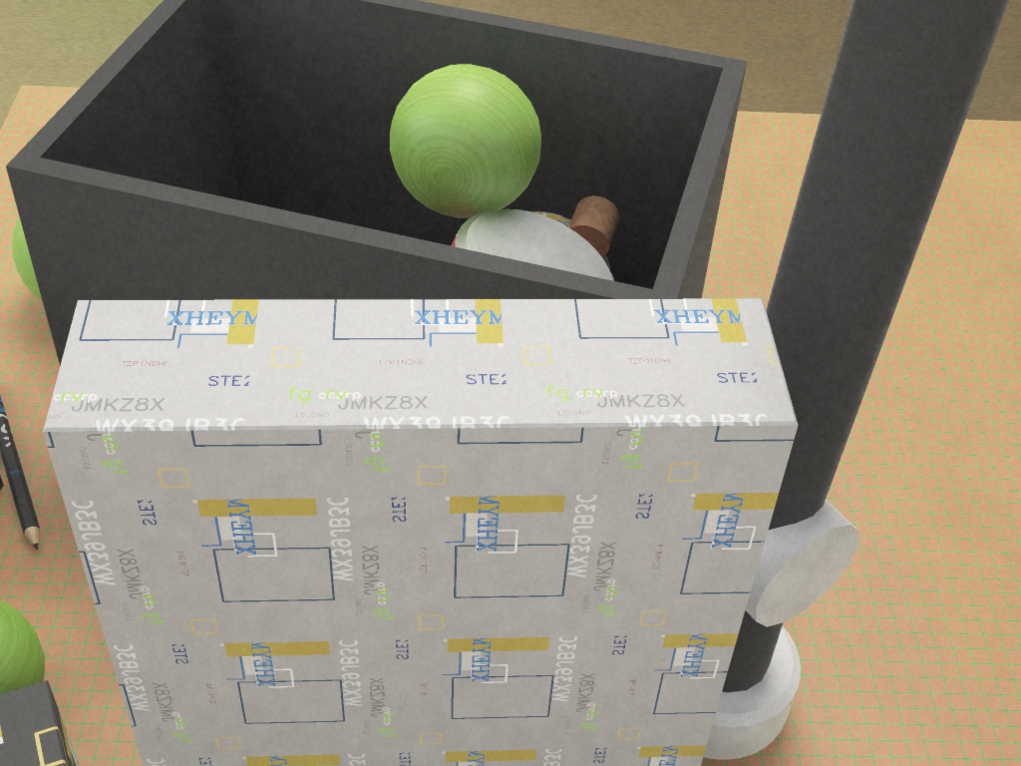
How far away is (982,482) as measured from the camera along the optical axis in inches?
27.95

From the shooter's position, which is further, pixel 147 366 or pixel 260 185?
pixel 260 185

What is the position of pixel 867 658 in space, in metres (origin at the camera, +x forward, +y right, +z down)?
(0.628, 0.168, 0.130)

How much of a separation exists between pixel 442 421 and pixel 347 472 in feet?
0.10

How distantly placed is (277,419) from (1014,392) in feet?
1.74

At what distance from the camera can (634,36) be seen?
2.29 m

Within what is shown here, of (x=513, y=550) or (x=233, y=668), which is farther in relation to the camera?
(x=233, y=668)

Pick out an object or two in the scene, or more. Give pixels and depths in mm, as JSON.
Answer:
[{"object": "box", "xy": [421, 523], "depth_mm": 388}]

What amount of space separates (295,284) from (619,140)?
21.9cm

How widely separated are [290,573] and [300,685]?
6.2 cm

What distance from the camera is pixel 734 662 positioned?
555 millimetres

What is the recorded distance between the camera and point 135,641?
423 millimetres

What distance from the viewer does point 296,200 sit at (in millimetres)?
812

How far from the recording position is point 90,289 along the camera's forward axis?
62.9 cm

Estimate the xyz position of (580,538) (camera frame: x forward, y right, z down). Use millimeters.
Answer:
(397, 21, 46)

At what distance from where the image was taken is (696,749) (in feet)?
1.60

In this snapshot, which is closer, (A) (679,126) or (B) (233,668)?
(B) (233,668)

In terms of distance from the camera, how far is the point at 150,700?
1.467 feet
